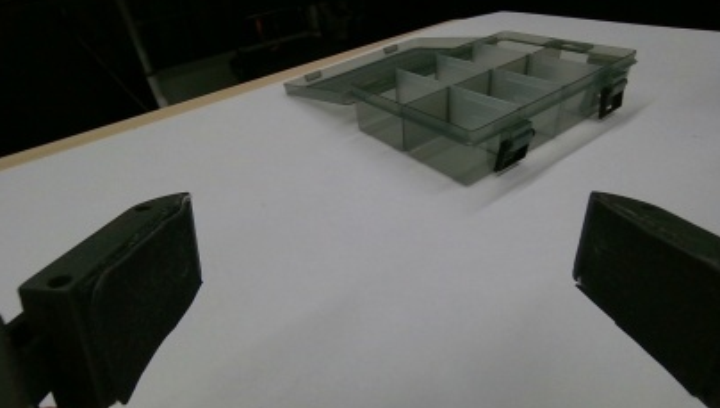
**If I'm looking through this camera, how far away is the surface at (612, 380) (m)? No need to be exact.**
about 0.15 metres

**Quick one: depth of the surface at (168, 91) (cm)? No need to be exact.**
about 156 centimetres

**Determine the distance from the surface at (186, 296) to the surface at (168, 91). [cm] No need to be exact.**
about 172 centimetres

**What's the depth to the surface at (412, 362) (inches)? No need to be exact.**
about 6 inches

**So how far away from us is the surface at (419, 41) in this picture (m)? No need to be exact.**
about 0.52 metres

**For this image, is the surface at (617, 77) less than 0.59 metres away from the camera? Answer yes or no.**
yes

